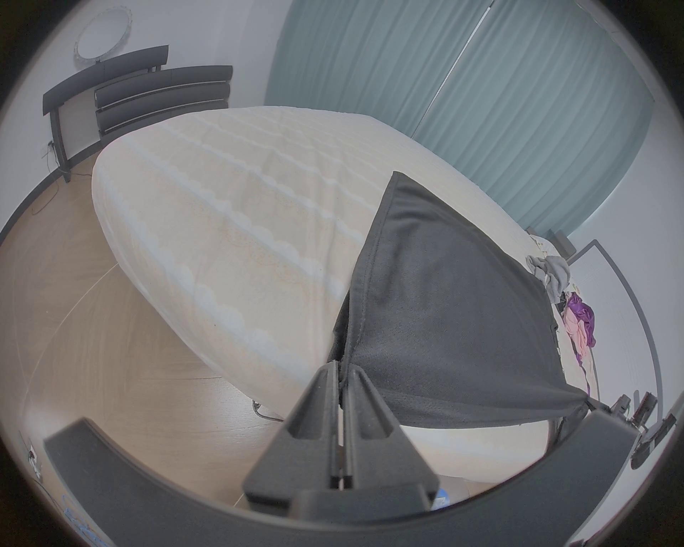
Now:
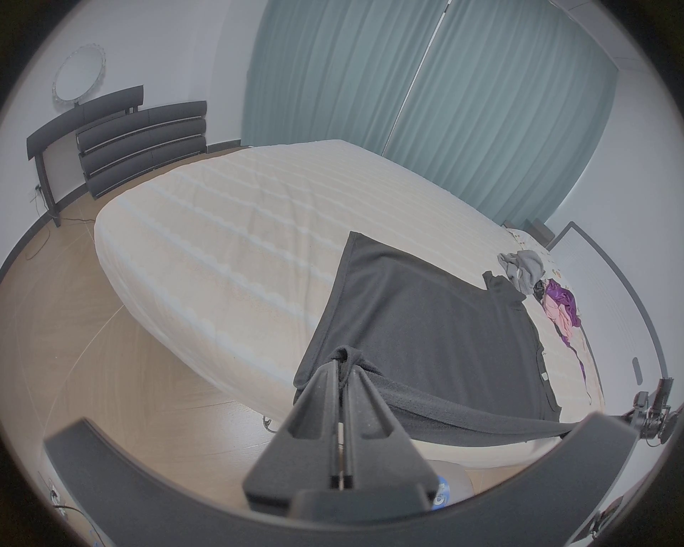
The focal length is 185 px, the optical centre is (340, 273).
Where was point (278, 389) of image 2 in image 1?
[272, 380]
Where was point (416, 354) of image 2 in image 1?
[460, 349]
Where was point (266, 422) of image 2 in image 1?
[255, 405]
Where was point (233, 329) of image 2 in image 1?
[220, 283]
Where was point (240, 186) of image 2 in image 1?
[259, 132]
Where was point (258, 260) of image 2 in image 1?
[269, 202]
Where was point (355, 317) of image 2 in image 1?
[391, 290]
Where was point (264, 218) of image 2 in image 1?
[284, 162]
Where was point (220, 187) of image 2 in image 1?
[236, 130]
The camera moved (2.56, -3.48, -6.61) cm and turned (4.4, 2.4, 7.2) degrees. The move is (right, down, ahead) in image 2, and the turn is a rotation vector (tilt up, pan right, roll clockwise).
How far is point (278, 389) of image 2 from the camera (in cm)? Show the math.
Same point in image 1: (272, 380)
Lens distortion: too large to triangulate
Estimated depth ≈ 17.6 cm
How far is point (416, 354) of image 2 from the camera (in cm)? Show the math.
Same point in image 1: (460, 349)
Lens distortion: too large to triangulate
Estimated depth ≈ 23.1 cm
